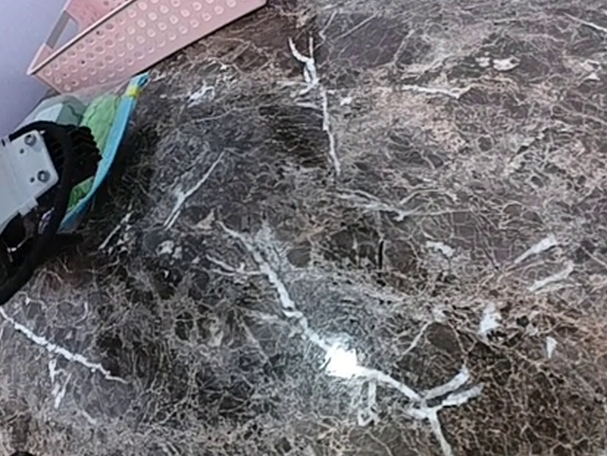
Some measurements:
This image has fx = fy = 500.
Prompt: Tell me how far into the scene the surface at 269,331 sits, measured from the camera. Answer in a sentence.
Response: The surface at 269,331 has a depth from the camera of 267 mm.

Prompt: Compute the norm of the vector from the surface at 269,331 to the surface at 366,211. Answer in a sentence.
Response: distance from the surface at 269,331 to the surface at 366,211 is roughly 85 mm

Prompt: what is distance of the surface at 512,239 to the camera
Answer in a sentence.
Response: Along the camera's viewing axis, the surface at 512,239 is 229 mm out.

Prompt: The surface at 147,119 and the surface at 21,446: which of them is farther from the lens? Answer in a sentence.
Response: Of the pair the surface at 147,119 and the surface at 21,446, the one farther out is the surface at 147,119.

